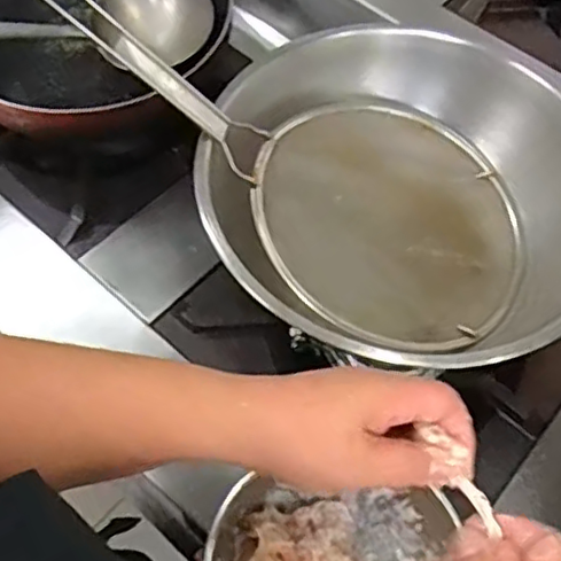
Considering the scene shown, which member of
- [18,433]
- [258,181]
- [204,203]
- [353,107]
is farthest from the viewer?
[353,107]

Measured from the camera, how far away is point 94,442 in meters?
0.350

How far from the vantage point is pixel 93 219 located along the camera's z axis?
2.183 feet

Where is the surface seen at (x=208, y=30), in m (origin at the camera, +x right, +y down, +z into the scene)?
(-0.072, -0.250, 0.717)

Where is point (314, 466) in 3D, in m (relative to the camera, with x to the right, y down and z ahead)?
(0.016, 0.088, 0.351)

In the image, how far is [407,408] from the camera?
36.8 centimetres

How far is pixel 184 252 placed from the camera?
0.664 m

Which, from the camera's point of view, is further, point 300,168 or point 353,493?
point 300,168

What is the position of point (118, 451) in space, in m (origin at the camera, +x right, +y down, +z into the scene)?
(-0.078, 0.082, 0.353)

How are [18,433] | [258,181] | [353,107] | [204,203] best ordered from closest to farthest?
[18,433]
[204,203]
[258,181]
[353,107]

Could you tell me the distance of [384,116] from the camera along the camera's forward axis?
0.671m

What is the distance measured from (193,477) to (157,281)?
0.731ft

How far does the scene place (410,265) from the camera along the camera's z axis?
632 mm

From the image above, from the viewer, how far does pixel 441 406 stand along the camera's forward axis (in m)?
0.377

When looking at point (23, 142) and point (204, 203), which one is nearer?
point (204, 203)

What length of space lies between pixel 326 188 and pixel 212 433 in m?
0.328

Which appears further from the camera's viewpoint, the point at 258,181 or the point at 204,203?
the point at 258,181

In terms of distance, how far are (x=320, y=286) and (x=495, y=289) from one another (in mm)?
152

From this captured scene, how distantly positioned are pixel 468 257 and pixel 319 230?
138mm

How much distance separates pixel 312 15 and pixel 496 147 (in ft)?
0.955

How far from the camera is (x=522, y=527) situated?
1.224 feet

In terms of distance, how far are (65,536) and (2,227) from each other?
0.479m

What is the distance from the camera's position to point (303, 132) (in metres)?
0.632
